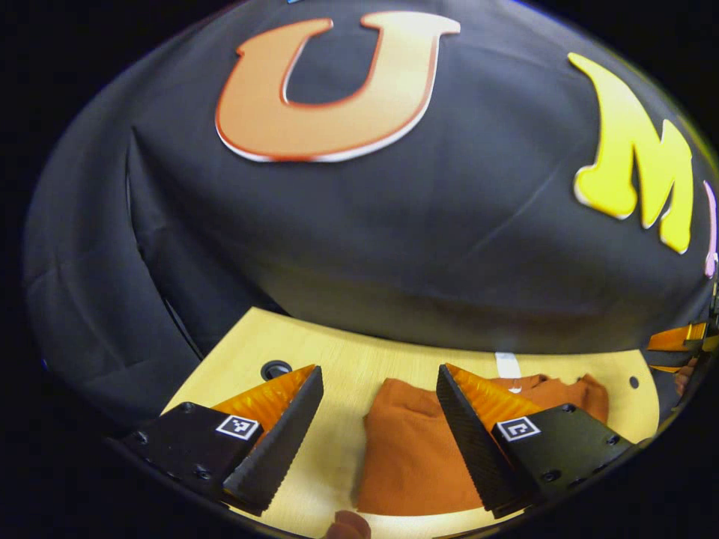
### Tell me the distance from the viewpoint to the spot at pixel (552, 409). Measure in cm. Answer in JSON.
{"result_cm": 5.5}

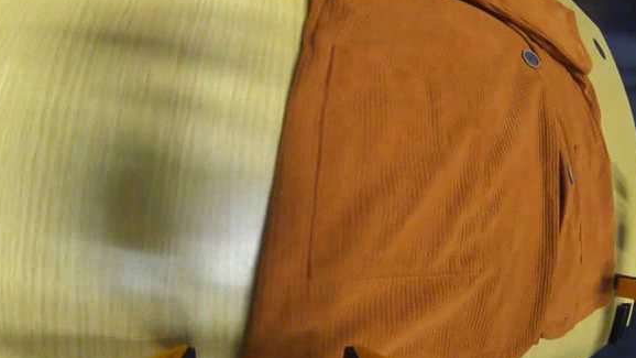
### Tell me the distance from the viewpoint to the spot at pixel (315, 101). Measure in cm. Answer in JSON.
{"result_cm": 16.9}

